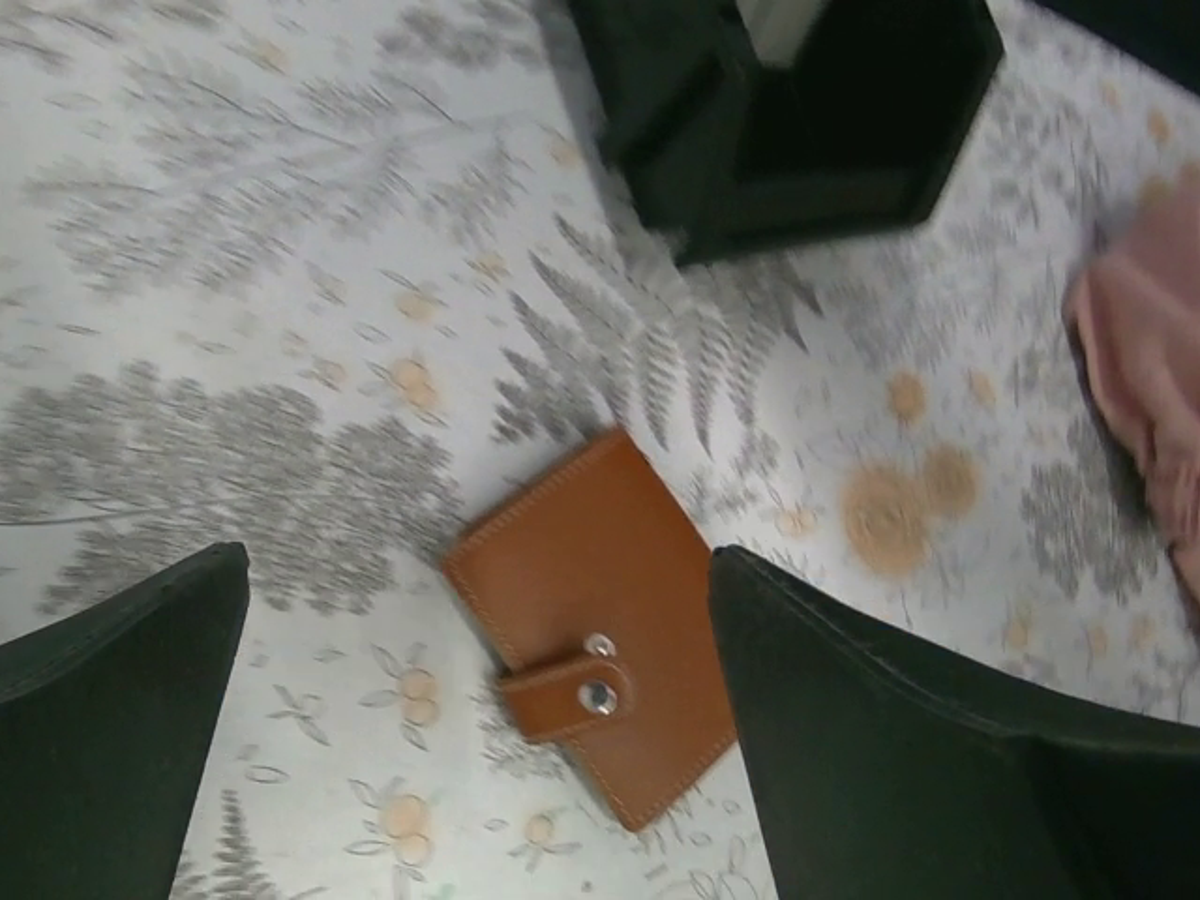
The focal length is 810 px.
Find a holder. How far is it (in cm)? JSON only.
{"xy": [799, 186], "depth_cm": 27.6}
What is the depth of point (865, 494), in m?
0.315
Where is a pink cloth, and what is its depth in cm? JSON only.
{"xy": [1174, 304], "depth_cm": 34.8}
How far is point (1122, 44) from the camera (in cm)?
17.8
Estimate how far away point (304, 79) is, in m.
0.268
